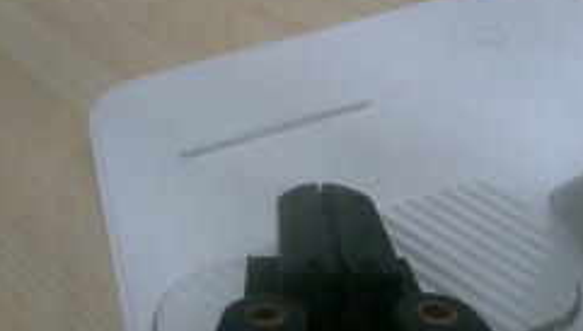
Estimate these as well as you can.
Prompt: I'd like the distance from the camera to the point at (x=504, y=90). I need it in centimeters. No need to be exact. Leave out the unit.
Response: 16

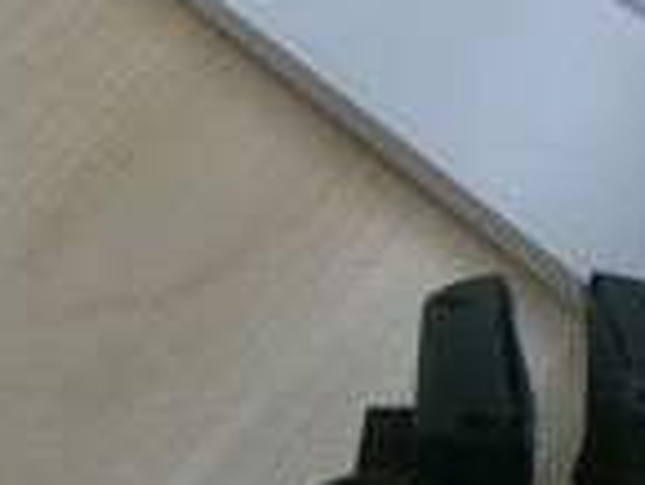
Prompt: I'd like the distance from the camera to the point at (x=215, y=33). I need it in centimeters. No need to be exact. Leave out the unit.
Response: 16

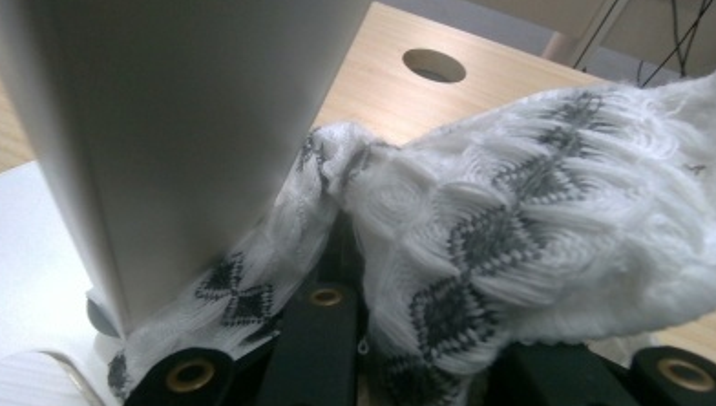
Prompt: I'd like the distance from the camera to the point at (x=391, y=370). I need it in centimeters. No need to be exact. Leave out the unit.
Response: 7

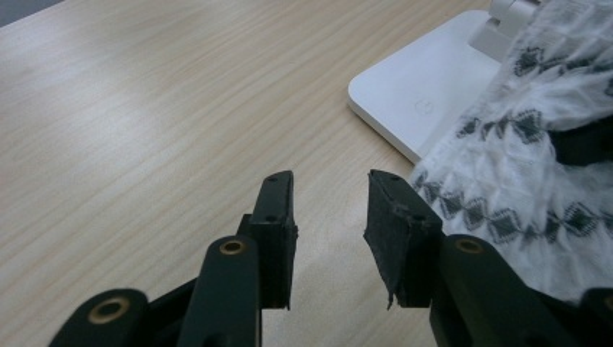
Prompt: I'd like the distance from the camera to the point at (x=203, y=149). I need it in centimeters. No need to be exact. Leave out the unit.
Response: 18

